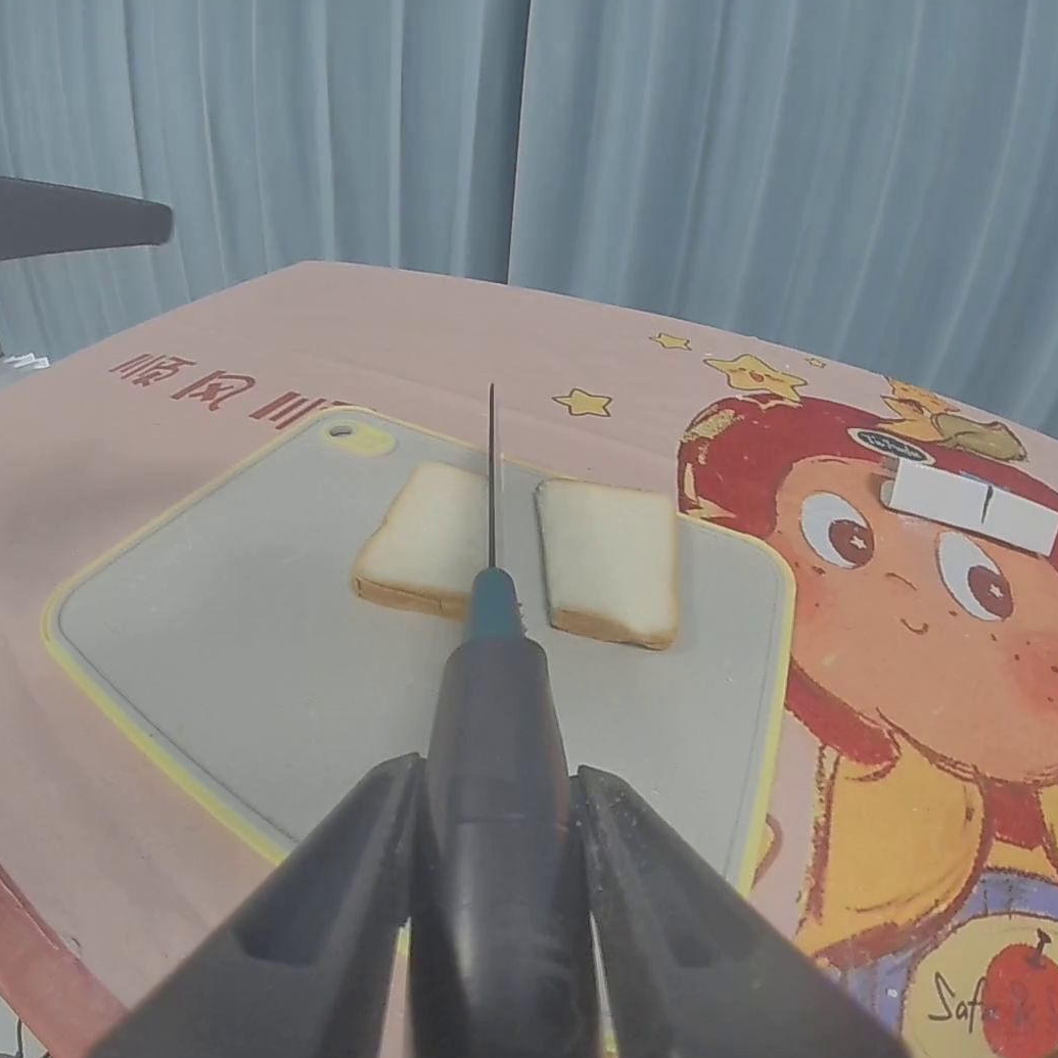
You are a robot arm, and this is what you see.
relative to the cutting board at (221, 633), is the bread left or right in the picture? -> Right.
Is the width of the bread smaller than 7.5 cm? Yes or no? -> Yes.
